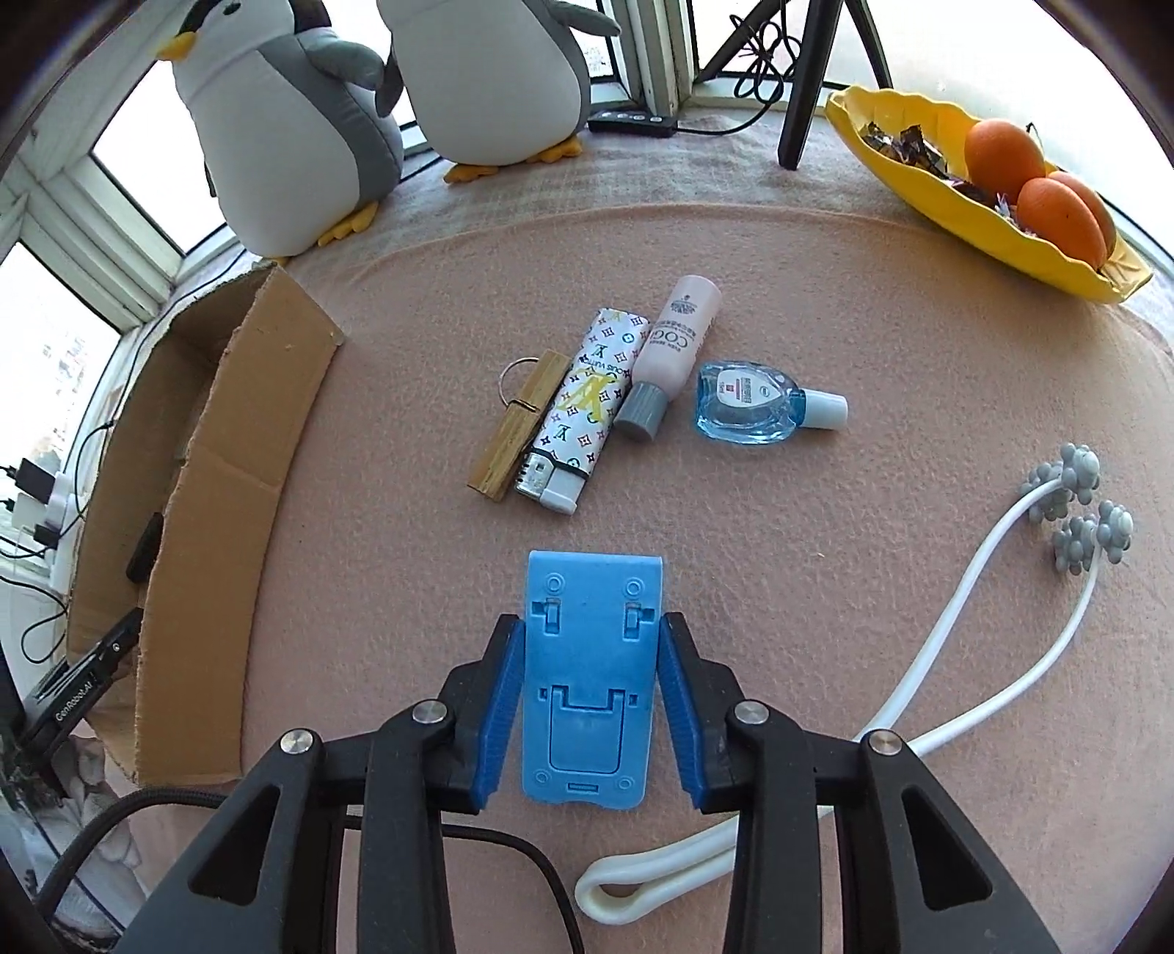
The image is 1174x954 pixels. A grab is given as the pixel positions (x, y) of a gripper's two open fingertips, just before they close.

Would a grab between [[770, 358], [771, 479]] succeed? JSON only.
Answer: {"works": true}

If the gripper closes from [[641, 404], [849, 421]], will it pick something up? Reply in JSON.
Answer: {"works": false, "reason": "blocked"}

